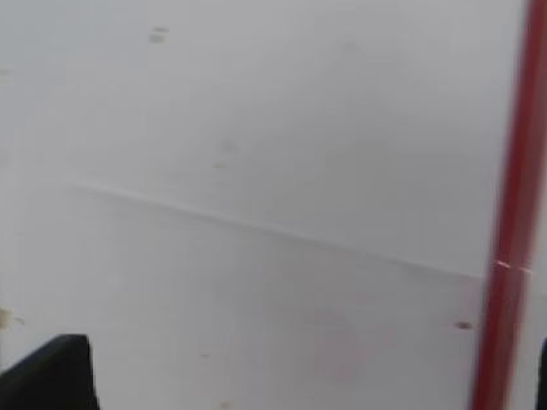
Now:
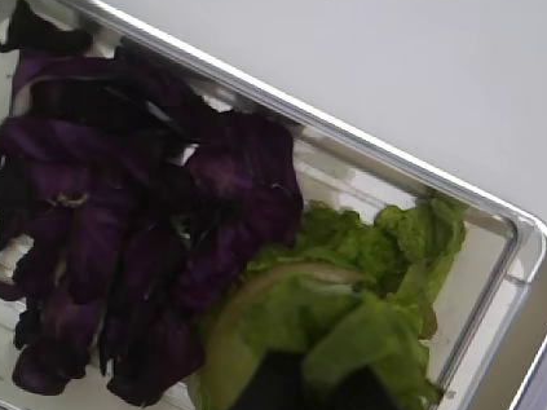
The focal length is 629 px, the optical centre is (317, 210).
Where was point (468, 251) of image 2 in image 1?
out of view
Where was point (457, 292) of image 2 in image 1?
out of view
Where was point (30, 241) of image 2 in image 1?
out of view
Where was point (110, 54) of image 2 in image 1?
out of view
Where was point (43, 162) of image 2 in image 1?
out of view
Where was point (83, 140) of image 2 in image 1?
out of view
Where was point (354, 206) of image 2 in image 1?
out of view
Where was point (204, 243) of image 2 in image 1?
out of view
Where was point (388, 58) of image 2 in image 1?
out of view
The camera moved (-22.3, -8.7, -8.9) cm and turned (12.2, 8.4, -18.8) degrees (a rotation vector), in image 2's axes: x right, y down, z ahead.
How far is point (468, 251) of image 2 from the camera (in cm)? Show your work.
Match in image 1: out of view, so can't triangulate
Depth by eye ~ 25.8 cm
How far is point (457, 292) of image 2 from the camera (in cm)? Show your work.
Match in image 1: out of view, so can't triangulate
Depth by eye ~ 25.9 cm
